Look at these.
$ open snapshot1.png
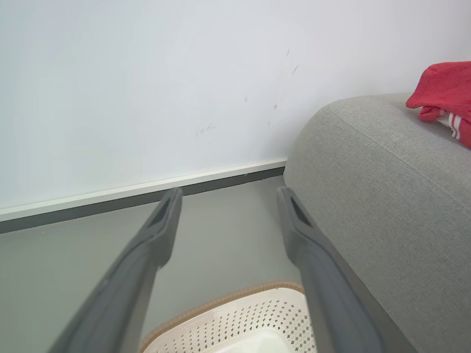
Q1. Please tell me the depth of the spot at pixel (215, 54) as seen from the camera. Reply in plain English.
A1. Somewhere near 0.479 m.

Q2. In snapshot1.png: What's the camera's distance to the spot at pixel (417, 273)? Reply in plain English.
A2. Close to 0.347 m.

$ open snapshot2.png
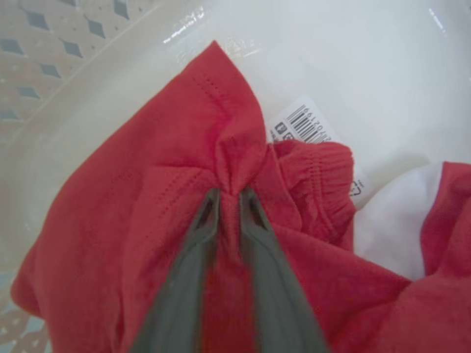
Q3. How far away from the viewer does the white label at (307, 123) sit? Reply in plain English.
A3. The camera is 0.132 m from the white label at (307, 123).

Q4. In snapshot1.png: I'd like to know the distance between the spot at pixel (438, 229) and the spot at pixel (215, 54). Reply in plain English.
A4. ~0.479 m

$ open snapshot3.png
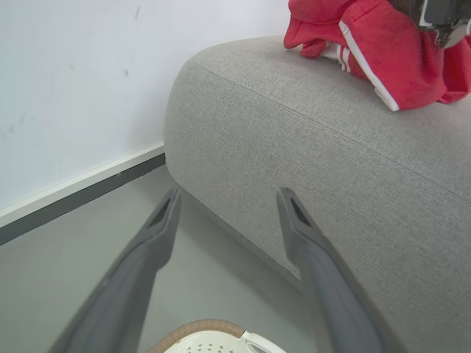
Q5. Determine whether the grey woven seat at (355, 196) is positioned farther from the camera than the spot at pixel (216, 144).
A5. nope

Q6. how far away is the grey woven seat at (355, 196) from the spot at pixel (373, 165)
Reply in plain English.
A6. About 0.037 m.

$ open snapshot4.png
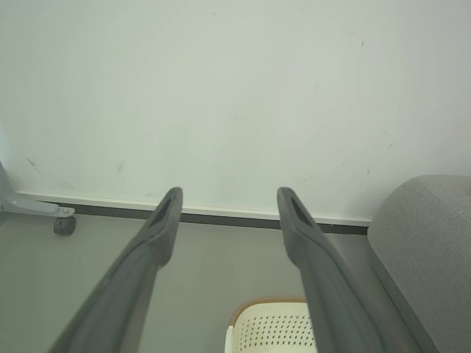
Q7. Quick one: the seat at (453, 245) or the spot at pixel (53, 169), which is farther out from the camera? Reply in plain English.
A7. The more distant is the spot at pixel (53, 169).

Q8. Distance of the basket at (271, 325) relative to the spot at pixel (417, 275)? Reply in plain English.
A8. About 0.341 m.

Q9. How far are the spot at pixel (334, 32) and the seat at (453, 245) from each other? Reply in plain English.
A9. It's about 0.523 m.

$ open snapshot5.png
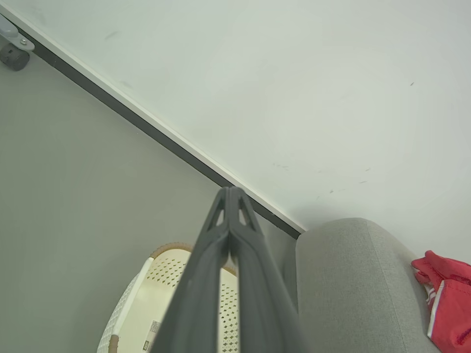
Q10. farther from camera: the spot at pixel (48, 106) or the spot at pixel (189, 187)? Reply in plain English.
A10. The spot at pixel (189, 187) is further.

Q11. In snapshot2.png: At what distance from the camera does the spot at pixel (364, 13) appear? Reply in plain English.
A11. 0.131 m from the camera.

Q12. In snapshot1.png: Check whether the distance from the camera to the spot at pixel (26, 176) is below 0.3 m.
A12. nope

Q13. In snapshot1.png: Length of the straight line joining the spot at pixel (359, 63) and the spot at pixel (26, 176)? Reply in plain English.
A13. I get 0.840 m.

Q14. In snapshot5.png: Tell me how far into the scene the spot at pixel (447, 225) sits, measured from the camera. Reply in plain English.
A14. Maybe 0.798 m.

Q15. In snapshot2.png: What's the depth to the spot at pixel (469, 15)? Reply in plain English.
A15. Its depth is about 0.113 m.

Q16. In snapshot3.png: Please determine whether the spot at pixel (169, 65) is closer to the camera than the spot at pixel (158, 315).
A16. nope

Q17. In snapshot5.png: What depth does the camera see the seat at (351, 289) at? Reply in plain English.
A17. 0.530 m or so.

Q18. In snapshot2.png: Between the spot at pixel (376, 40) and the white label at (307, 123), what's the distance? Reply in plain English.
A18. Around 0.061 m.

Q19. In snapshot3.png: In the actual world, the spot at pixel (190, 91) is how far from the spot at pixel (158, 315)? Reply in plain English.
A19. The distance is about 0.359 m.

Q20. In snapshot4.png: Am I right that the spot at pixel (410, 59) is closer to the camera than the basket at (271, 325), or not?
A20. nope

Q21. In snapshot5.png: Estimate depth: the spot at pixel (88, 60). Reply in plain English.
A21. Roughly 0.611 m.

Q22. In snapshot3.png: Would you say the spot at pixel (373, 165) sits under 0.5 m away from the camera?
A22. yep

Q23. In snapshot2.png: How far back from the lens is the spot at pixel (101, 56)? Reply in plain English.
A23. 0.117 m, roughly.

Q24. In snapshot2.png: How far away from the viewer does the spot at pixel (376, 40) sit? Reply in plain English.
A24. 0.133 m or so.

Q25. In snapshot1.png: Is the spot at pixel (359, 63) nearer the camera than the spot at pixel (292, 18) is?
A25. nope

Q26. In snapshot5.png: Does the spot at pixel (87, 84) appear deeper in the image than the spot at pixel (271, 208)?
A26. nope

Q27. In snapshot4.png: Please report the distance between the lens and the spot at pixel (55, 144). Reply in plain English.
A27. The camera is 0.658 m from the spot at pixel (55, 144).

